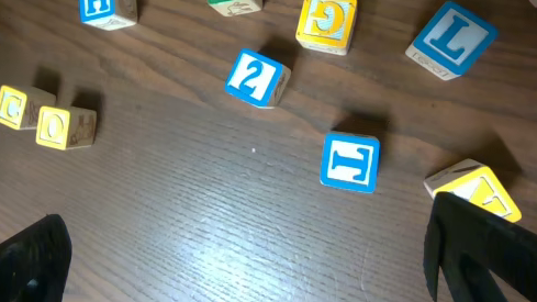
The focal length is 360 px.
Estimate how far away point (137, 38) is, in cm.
28.1
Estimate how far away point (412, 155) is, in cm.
21.8
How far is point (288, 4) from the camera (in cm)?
24.4
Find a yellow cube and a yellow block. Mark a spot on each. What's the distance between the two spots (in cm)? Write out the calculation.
Yellow cube: pixel (329, 10), depth ≈ 20.6 cm
Yellow block: pixel (10, 110), depth ≈ 28.2 cm
Offset in the image plane ≈ 24.2 cm
Depth offset = 28.2 - 20.6 = 7.6 cm
Straight-line distance = √(offset in the image plane² + depth offset²) = √(24.2² + 7.6²) = 25.4 cm
